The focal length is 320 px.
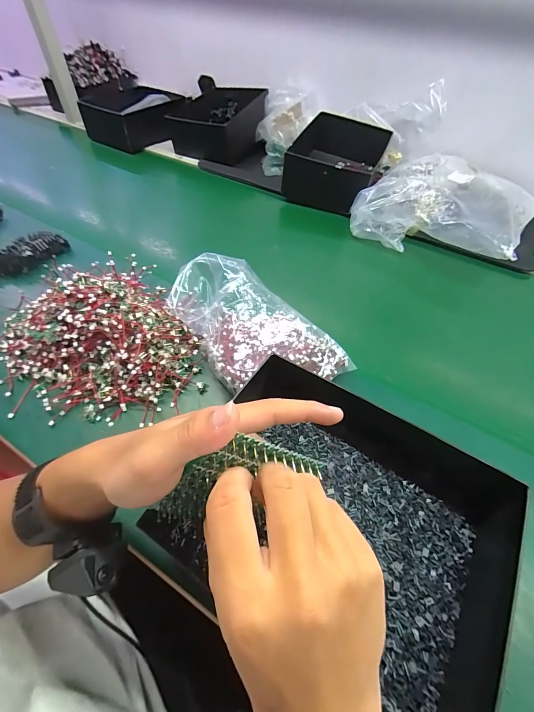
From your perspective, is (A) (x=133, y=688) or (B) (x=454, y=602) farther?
(A) (x=133, y=688)

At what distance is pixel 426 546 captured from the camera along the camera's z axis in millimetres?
263

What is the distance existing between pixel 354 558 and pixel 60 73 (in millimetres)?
1366

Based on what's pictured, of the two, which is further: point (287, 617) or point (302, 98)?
point (302, 98)

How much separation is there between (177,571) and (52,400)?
0.238m

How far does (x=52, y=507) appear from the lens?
217mm

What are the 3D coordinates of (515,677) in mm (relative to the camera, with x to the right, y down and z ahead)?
(191, 248, 248)

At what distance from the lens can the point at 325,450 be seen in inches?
12.07

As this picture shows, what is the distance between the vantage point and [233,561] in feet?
0.408

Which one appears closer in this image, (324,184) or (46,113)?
(324,184)

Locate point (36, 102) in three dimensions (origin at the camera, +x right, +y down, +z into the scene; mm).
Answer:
(-800, -880, 1119)

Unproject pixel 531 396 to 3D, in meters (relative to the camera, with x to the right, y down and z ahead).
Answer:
(0.497, 0.077, 0.606)

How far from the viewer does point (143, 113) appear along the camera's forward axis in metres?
0.834

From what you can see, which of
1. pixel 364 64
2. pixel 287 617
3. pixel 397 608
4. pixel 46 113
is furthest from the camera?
pixel 46 113

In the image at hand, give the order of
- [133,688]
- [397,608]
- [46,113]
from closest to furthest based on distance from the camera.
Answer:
[397,608]
[133,688]
[46,113]

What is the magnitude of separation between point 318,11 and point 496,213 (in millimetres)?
690

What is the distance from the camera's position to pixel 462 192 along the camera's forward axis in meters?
0.673

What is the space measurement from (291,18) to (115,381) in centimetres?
101.2

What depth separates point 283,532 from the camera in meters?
0.132

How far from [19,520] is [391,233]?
68.8 cm

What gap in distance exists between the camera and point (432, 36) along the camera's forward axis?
0.757 meters

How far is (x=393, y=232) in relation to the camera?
24.98 inches

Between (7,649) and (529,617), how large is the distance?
0.458 metres
